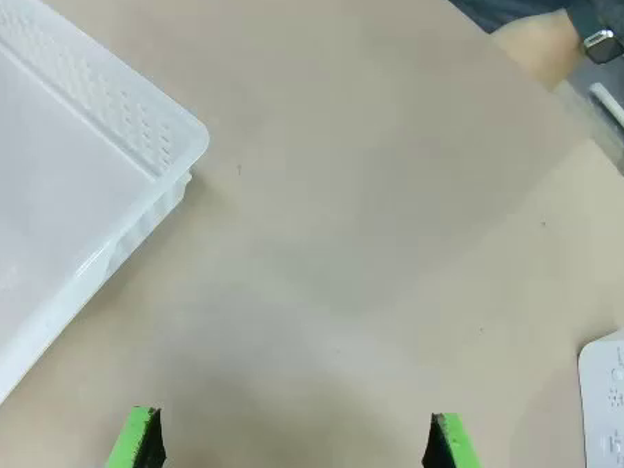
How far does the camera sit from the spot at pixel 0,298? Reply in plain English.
From the look of it, the spot at pixel 0,298 is 22 centimeters from the camera.
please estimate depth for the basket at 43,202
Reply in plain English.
The range from the camera to the basket at 43,202 is 24 centimeters.
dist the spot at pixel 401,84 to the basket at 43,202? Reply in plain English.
Taking depth into account, the spot at pixel 401,84 and the basket at 43,202 are 22 centimeters apart.
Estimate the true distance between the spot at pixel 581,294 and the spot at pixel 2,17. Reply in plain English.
distance from the spot at pixel 581,294 to the spot at pixel 2,17 is roughly 39 centimeters
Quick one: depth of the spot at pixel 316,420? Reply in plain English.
The spot at pixel 316,420 sits 25 centimeters from the camera.
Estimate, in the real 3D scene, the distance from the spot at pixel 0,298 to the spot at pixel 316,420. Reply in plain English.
The Euclidean distance from the spot at pixel 0,298 to the spot at pixel 316,420 measures 18 centimeters.
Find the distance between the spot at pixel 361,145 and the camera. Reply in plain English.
The spot at pixel 361,145 appears at a camera distance of 29 centimeters.
